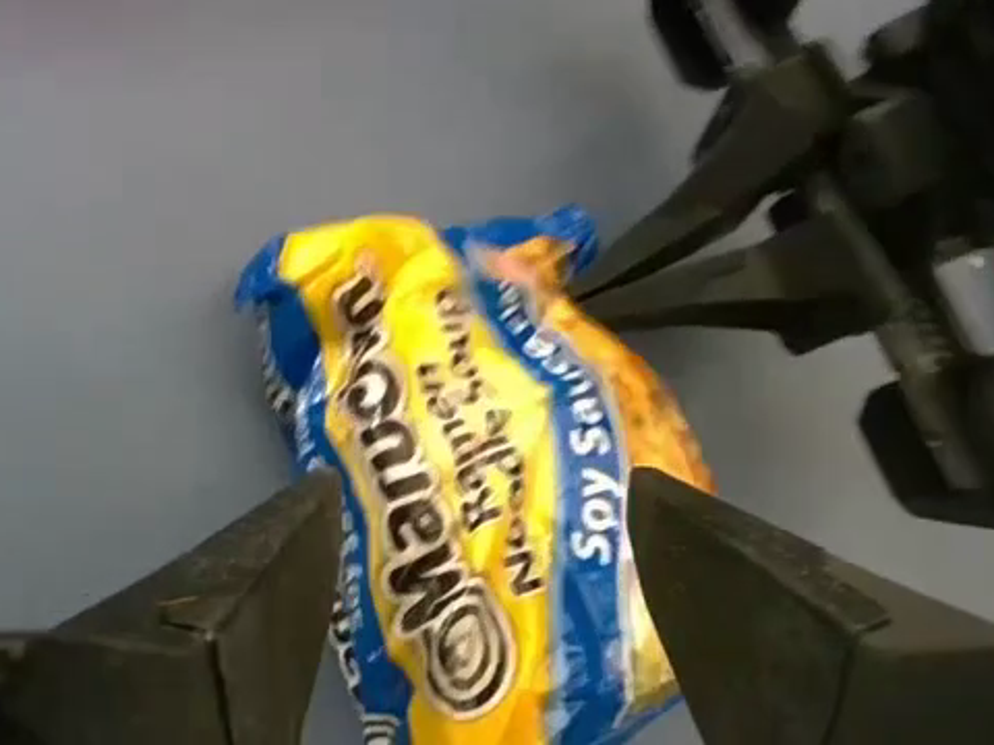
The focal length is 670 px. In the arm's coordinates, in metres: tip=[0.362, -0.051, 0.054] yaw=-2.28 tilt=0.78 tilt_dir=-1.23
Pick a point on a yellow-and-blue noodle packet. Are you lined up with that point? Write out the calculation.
Yellow-and-blue noodle packet: pixel (483, 412)
Where the gripper would land if lowered vertically: (419, 512)
Offset right in the image ≈ 0.014 m
Offset up in the image ≈ 0.022 m
Image right, in the arm's axes = (cos(yaw), sin(yaw)) = (cos(-2.28), sin(-2.28)) = (-0.651, -0.759)
Image up, in the arm's axes = (-sin(yaw), cos(yaw)) = (0.759, -0.651)
Move = offset right · image right + offset up · image up = 0.014 · (-0.651, -0.759) + 0.022 · (0.759, -0.651) = (0.008, -0.025) m
New position = tip + move = (0.362, -0.051) + (0.008, -0.025) = (0.370, -0.076) m
Length of the move = √(0.008² + (-0.025)²) = 0.026 m
Lined up (within 0.02 m)? 0.026 ≥ 0.02, so no
